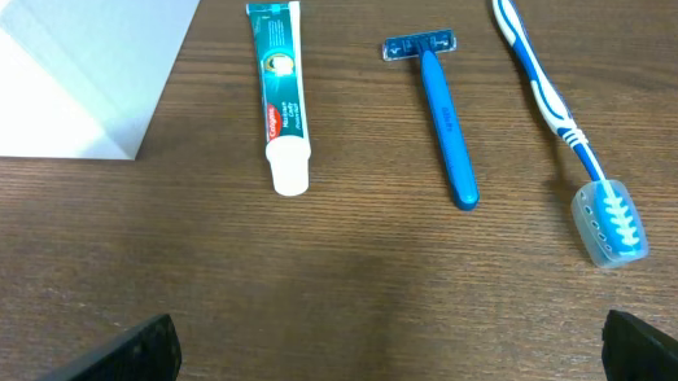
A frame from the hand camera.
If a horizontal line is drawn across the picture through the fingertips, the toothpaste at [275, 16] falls above it.
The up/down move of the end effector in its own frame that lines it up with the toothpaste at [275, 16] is 5.8 cm up.
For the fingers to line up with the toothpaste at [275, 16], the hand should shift 6.7 cm left.
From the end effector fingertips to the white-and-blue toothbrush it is 12.5 cm.
